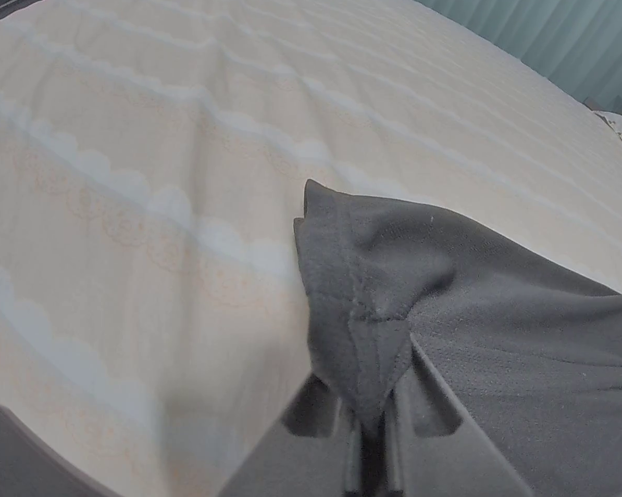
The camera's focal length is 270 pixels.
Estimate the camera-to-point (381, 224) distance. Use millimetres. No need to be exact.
131 mm
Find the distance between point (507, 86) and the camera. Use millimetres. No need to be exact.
398 mm
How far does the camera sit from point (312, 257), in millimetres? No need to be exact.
120 mm
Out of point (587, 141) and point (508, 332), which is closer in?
point (508, 332)
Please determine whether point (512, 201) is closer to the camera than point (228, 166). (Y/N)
N
